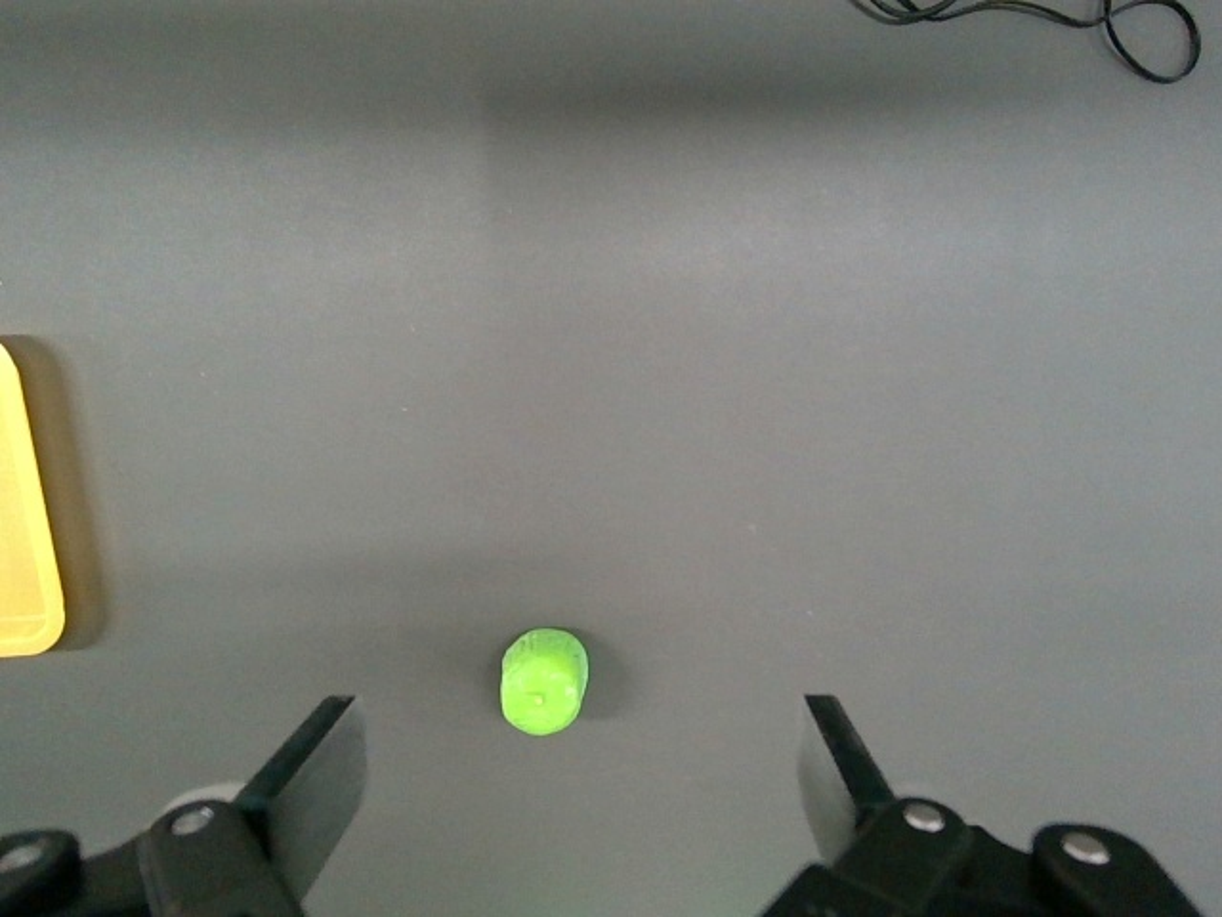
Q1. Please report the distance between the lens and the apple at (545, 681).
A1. Roughly 56.2 centimeters

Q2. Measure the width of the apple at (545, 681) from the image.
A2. Roughly 6.9 centimeters

